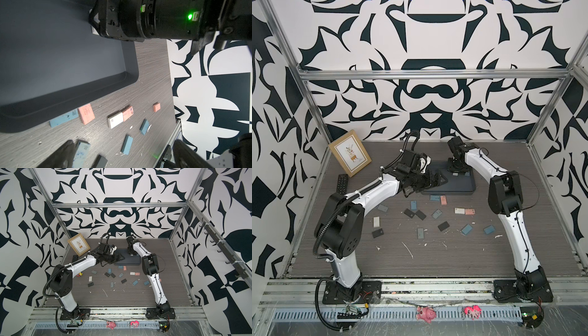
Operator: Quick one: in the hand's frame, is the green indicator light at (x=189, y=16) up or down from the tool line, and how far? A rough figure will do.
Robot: 100 mm up
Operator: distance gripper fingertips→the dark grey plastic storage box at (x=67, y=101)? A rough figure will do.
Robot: 135 mm
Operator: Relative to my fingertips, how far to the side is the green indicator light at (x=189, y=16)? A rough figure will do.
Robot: 60 mm to the right
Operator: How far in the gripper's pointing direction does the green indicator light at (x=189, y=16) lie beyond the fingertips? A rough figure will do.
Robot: 46 mm
